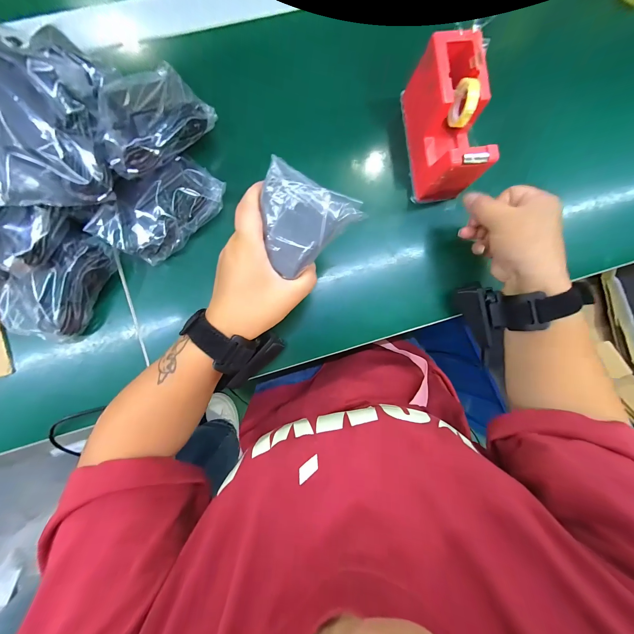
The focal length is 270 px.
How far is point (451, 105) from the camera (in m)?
0.259
